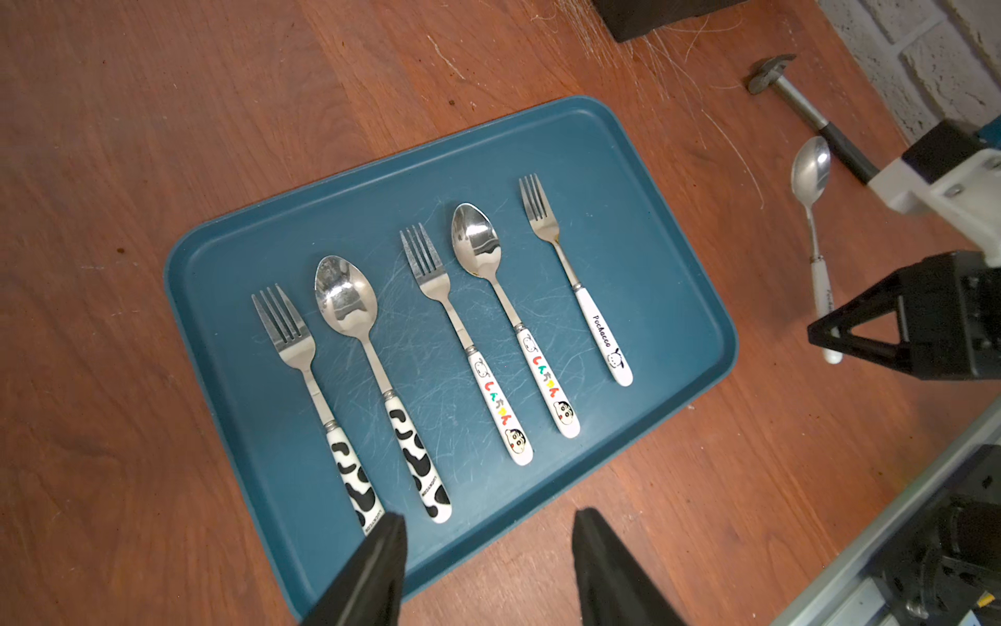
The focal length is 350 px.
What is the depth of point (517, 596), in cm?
23.9
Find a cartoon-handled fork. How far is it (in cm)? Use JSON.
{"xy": [465, 347], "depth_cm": 25.7}
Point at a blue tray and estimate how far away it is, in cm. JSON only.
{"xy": [649, 217], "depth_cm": 31.8}
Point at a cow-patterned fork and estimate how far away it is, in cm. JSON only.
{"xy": [303, 363], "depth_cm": 23.7}
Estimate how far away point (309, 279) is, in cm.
25.2
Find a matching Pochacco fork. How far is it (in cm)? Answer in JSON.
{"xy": [588, 304], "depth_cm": 28.0}
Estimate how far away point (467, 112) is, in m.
0.31
